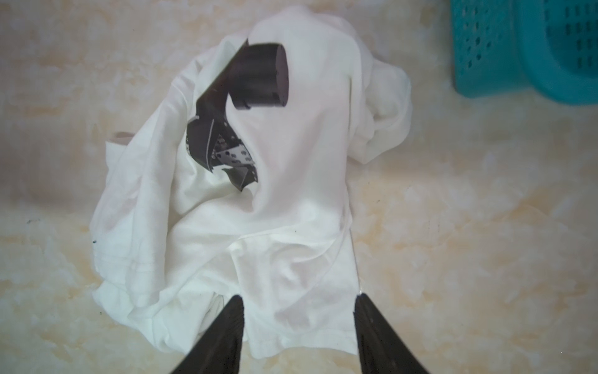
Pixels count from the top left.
In camera coordinates, the spot at 351,361 has a depth of 22.7 cm.
Between the spot at 279,347 and the spot at 108,202, the object deeper in the scene is the spot at 279,347.
distance from the spot at 108,202 to the spot at 154,256 is roughly 7.7 cm
